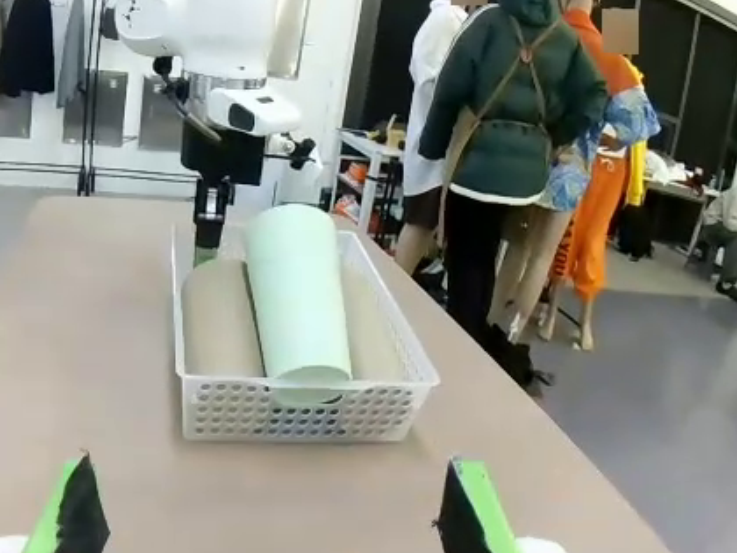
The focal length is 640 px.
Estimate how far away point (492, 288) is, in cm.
224.0
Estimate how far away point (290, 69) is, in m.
3.899
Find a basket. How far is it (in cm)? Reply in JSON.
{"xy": [300, 404], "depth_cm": 49.3}
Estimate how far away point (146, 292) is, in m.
0.768
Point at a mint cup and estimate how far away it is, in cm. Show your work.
Location: (297, 294)
Edge pixels: (251, 297), (340, 288)
Apparent size = √((340 − 251)² + (297 − 288)²) = 89 px
Physical size ≈ 7.5 cm
Depth = focal length × physical size ÷ apparent size = 640 × 7.5 ÷ 89 = 53.9 cm
